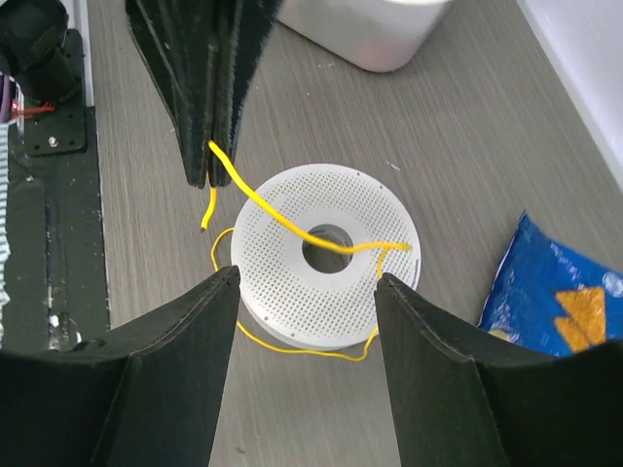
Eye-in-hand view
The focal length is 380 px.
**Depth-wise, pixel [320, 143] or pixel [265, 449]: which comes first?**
Of pixel [320, 143] and pixel [265, 449], nearest the camera position is pixel [265, 449].

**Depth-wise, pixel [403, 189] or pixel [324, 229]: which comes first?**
Of pixel [403, 189] and pixel [324, 229], nearest the camera position is pixel [324, 229].

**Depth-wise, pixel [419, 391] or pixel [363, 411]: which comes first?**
Of pixel [419, 391] and pixel [363, 411], nearest the camera position is pixel [419, 391].

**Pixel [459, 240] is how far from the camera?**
Relative to the camera, pixel [459, 240] sits at a depth of 0.491 metres.

